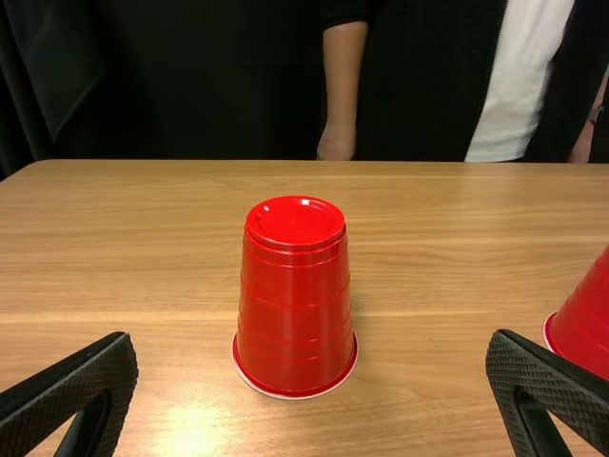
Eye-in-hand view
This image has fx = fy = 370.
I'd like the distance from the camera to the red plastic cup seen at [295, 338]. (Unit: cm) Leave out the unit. 22.9
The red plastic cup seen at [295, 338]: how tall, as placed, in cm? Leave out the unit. 11.3
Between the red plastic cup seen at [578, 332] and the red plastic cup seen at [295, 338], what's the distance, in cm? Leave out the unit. 20.8
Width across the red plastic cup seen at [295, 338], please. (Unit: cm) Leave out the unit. 7.0
